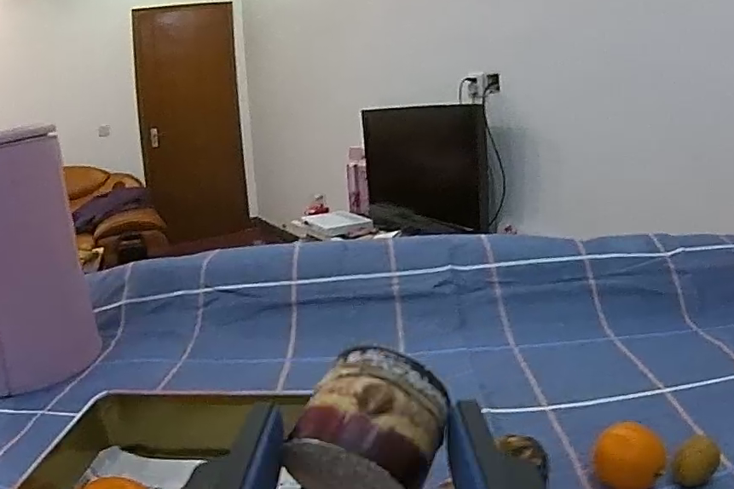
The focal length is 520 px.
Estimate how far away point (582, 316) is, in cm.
42.4
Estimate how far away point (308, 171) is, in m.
3.320
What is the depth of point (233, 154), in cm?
429.8
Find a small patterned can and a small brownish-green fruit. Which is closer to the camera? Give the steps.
Small patterned can: at (367, 438), depth ~ 10.4 cm
Small brownish-green fruit: at (698, 457), depth ~ 21.7 cm
Comparison: 10.4 < 21.7
Answer: small patterned can
